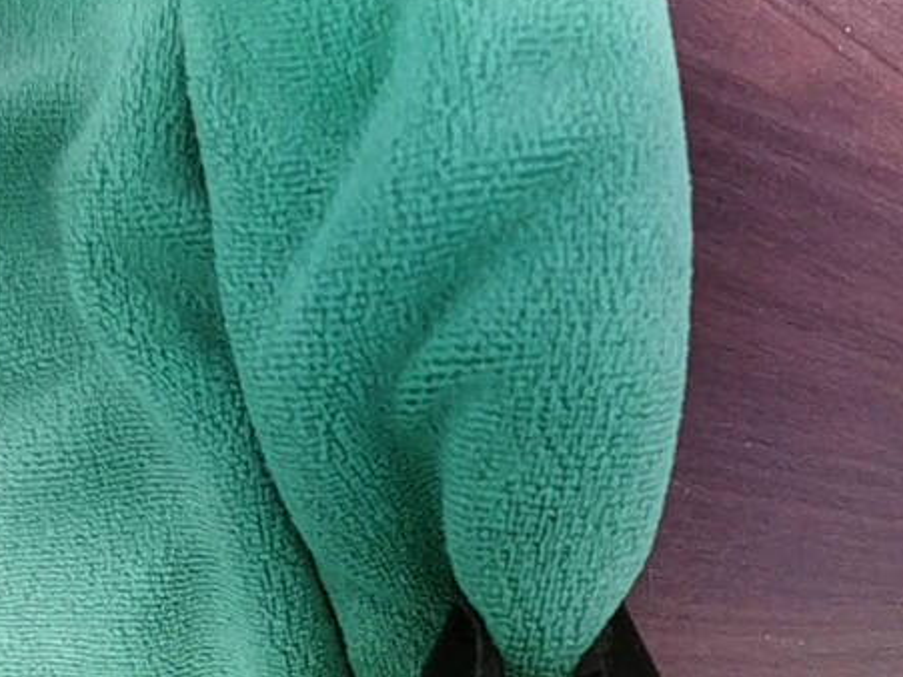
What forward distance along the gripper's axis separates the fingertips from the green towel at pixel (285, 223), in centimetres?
1.4 cm

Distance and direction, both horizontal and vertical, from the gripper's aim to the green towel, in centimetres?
Left: 3.2 cm, then up: 5.6 cm

